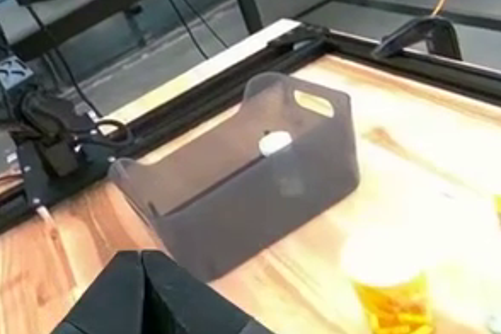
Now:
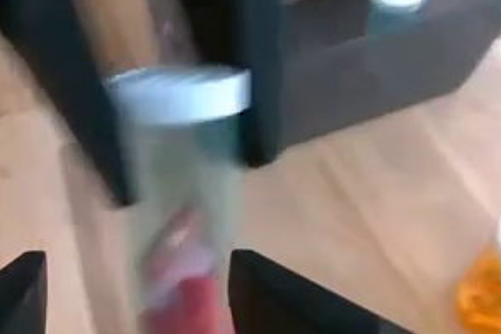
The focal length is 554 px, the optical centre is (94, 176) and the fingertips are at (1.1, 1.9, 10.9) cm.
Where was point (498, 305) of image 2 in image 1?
[396, 319]
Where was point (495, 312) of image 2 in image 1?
[393, 324]
